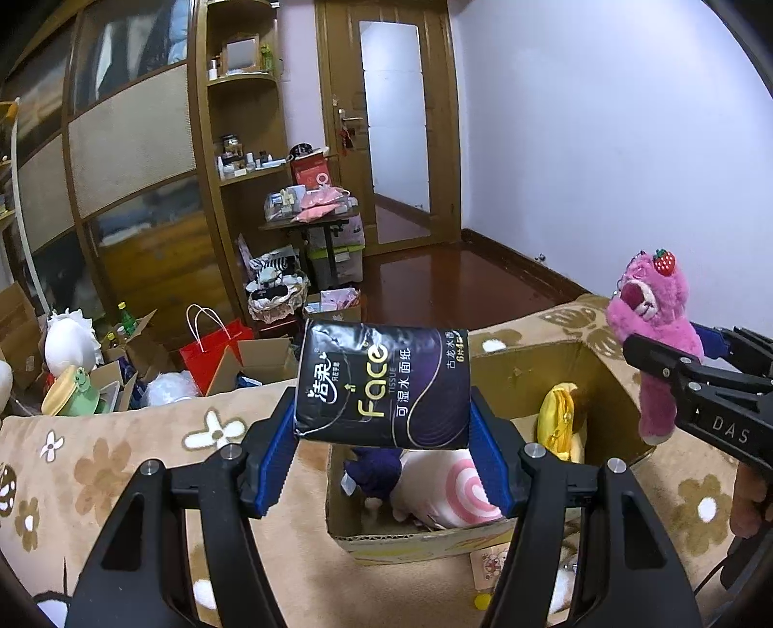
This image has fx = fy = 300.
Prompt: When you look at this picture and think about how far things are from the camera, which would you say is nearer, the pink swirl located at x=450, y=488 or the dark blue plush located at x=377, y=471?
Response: the pink swirl

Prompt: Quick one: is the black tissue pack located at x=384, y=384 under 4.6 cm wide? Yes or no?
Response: no

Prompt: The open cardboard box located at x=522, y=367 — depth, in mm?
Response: 262 mm

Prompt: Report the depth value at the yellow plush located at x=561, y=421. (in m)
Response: 0.214 m

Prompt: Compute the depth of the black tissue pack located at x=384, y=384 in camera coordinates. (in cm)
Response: 10.2 cm

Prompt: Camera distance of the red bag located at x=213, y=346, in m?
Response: 0.777 m

